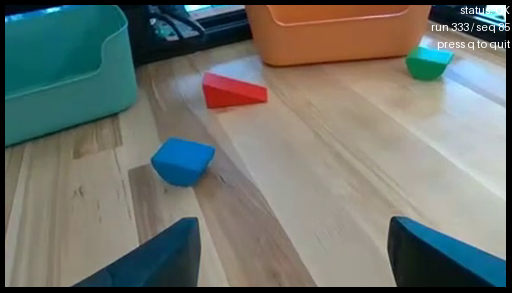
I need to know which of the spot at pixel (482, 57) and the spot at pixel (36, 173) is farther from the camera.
the spot at pixel (482, 57)

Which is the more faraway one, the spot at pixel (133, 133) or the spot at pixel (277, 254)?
the spot at pixel (133, 133)

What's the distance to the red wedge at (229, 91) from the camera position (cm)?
~37.5 cm

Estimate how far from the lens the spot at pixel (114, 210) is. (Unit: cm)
~27.8 cm

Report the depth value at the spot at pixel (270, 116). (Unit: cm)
~36.0 cm

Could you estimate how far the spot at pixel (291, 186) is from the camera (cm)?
~27.6 cm

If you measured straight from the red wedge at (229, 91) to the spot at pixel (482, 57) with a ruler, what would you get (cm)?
~26.7 cm

